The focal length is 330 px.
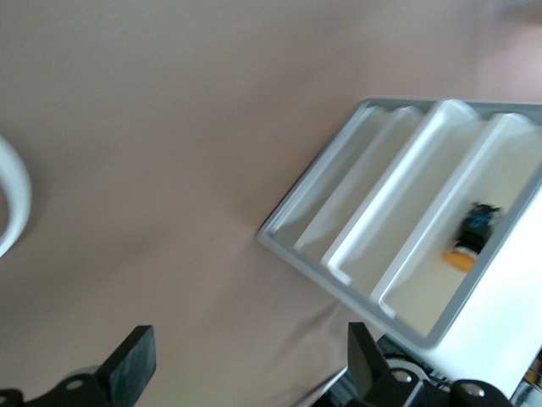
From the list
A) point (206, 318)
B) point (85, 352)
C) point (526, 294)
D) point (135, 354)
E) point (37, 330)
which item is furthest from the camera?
point (206, 318)

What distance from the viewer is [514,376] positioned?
0.36 metres

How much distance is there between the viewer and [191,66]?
370 millimetres

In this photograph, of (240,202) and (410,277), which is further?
(240,202)

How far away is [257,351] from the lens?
0.58 m

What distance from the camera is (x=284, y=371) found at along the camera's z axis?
0.65 m

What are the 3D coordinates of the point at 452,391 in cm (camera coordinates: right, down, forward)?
(5.4, 5.5, 9.8)

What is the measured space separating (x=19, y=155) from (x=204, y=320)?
322 millimetres

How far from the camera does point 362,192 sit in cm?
45.3

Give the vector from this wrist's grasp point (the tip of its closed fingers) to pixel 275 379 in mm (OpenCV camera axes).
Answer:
(14, 275, 476)

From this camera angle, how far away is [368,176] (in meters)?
0.45

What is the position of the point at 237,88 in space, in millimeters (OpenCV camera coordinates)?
(-45, -148, 409)

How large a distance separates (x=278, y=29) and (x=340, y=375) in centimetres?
73.6

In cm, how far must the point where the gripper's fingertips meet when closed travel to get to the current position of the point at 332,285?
22.0

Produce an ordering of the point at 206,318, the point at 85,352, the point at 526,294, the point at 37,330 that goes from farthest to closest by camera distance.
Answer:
the point at 206,318, the point at 85,352, the point at 37,330, the point at 526,294

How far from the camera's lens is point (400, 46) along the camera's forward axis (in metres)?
0.54

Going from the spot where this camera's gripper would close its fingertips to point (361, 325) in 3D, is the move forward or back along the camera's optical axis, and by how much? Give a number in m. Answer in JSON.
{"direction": "back", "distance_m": 0.020}

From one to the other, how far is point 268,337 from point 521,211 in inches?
17.44

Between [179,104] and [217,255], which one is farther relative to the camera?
[217,255]

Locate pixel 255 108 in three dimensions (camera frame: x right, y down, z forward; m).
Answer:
(-0.024, -0.130, 0.431)

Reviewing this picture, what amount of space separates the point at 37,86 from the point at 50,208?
0.394 feet

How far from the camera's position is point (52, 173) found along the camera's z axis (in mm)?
330

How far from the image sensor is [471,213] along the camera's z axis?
14.63 inches

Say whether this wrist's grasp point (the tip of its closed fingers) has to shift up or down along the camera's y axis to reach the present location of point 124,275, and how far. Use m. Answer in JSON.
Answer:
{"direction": "down", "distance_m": 0.023}

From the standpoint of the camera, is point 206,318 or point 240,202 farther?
point 206,318

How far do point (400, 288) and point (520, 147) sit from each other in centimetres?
20.9

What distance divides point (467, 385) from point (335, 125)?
45.9cm
